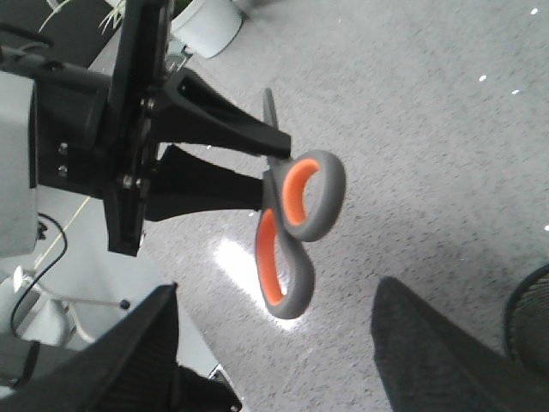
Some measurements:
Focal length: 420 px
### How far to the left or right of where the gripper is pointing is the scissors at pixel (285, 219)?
0.4 cm right.

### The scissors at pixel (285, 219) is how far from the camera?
18.8 cm.

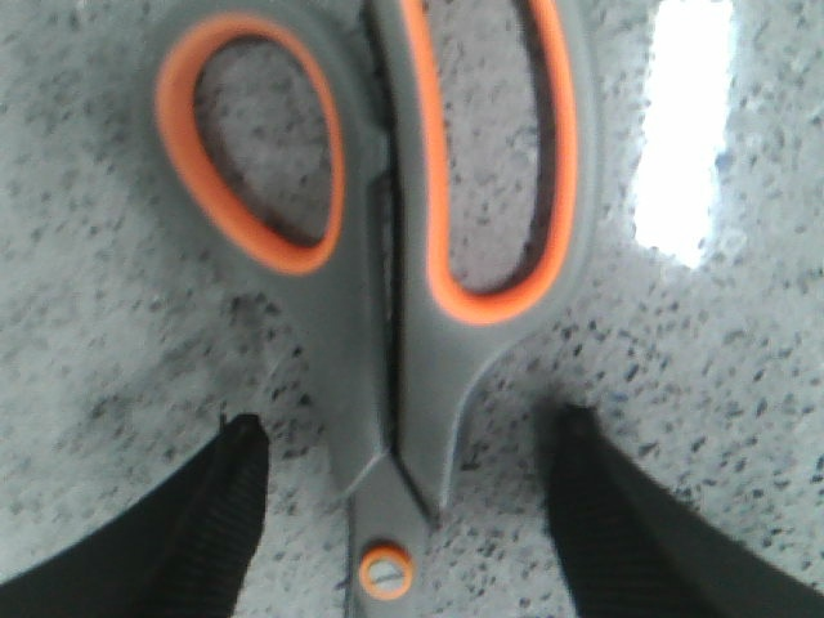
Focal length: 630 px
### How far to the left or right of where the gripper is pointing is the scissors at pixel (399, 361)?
0.2 cm left.

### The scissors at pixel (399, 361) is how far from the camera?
11.7 cm.

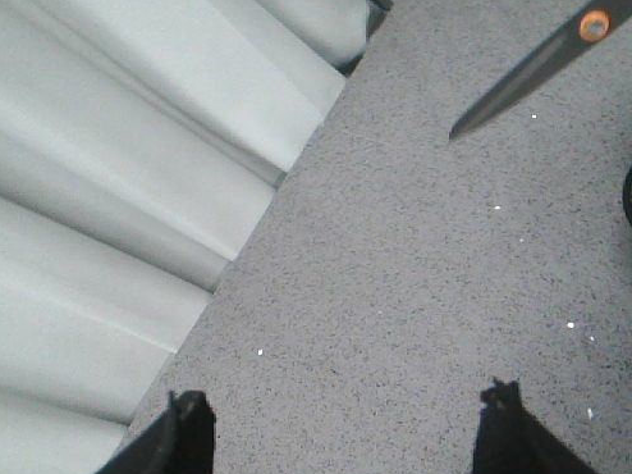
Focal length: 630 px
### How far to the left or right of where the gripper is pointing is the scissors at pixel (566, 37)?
8.6 cm right.

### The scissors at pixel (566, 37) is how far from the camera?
24.2 cm.

